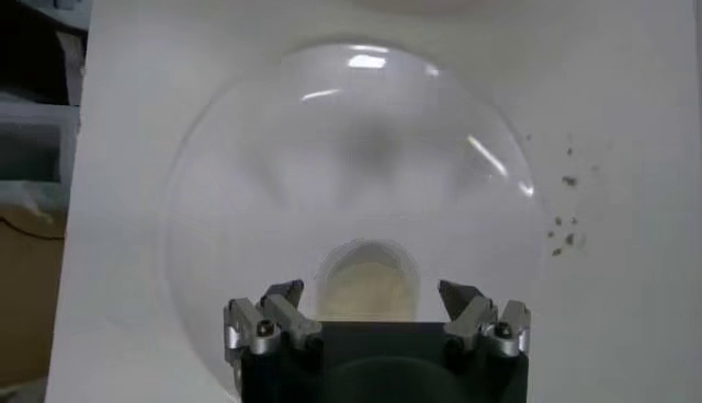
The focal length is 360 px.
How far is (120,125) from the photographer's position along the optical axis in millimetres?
307

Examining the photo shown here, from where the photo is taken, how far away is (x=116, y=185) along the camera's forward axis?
11.91 inches

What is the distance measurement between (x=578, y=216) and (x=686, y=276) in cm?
12.3

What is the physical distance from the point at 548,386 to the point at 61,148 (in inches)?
37.84

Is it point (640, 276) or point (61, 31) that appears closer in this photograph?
point (640, 276)

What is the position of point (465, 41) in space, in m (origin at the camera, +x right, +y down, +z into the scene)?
(0.107, -0.157, 0.346)

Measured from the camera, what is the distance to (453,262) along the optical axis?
325mm

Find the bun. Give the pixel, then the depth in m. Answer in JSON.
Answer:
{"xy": [368, 281], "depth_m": 0.313}

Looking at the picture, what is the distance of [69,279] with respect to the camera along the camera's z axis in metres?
0.293

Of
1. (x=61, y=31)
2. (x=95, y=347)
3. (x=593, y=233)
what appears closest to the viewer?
(x=95, y=347)

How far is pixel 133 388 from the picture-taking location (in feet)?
0.953

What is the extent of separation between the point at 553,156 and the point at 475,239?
115mm

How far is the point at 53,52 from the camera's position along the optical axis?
725 millimetres

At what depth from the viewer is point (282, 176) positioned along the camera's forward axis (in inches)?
12.29

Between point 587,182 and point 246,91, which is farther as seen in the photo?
point 587,182

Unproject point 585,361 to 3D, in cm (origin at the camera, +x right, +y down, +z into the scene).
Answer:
(21.6, 14.9, 33.4)

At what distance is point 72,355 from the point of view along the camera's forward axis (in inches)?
11.34
